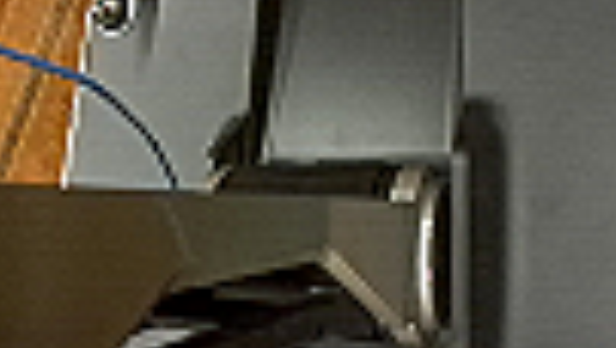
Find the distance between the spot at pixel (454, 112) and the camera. 0.433 m
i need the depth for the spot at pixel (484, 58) 0.413 m
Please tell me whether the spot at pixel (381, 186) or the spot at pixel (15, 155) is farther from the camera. the spot at pixel (15, 155)
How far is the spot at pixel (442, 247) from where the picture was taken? 0.347 m
